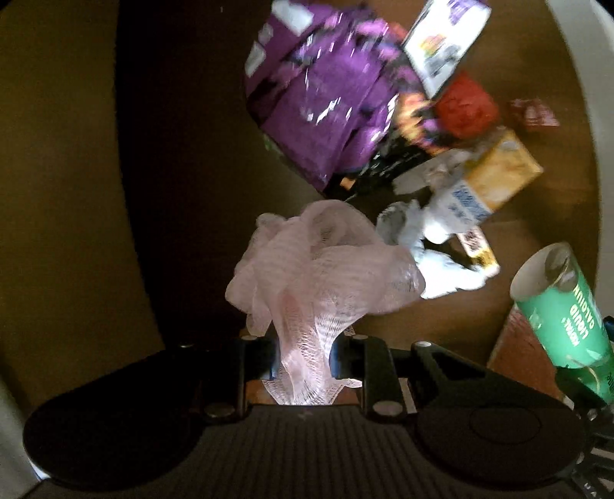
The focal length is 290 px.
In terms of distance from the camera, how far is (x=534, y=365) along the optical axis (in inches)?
9.85

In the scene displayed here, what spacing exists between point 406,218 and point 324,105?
0.12m

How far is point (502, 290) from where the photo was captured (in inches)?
10.89

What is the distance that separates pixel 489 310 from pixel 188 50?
476 millimetres

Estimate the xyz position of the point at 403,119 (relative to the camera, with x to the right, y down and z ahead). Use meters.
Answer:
(0.074, -0.101, 0.184)

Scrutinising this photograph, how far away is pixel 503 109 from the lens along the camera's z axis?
9.00 inches

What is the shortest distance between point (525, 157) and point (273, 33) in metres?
0.23

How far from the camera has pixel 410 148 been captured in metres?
0.20

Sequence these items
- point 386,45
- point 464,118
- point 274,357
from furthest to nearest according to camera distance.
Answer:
point 464,118 > point 386,45 > point 274,357

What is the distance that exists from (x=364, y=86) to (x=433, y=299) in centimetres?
23.0

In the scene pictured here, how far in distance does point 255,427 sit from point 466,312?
0.31m

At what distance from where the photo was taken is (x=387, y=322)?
307 mm

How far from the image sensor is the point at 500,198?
0.18m

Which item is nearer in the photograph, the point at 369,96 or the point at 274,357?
the point at 274,357

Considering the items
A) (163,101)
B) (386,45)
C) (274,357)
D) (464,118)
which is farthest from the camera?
(163,101)

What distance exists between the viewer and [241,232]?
31.8 centimetres

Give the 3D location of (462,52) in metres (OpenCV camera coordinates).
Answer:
(0.134, -0.173, 0.166)

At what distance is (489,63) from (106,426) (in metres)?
0.41

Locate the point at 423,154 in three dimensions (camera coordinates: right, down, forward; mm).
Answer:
(98, -84, 208)

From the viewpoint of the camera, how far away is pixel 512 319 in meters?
0.27

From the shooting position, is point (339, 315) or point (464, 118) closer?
point (339, 315)

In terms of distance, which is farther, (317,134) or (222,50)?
(222,50)

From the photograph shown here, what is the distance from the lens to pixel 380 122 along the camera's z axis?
183 mm
